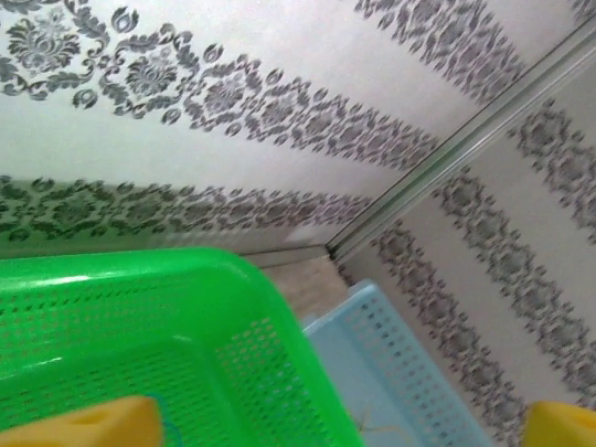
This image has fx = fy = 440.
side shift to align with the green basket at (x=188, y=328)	14.0 centimeters left
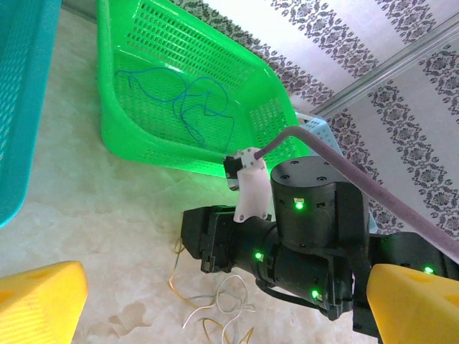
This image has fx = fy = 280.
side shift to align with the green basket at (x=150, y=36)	12.0 centimeters left
